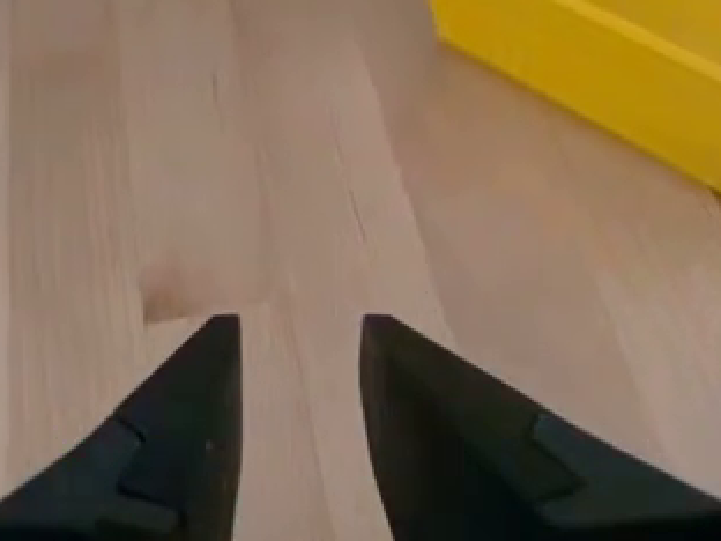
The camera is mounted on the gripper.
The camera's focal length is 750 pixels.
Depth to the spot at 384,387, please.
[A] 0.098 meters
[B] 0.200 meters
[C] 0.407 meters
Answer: A
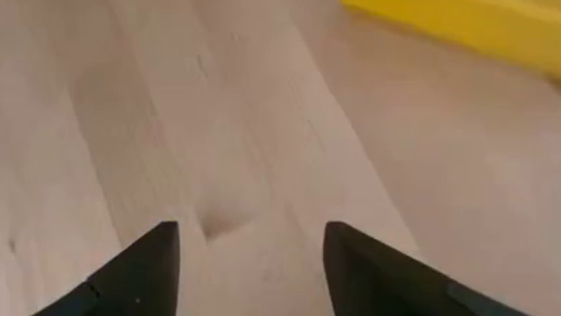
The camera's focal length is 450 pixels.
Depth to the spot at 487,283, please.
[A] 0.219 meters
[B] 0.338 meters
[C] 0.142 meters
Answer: A
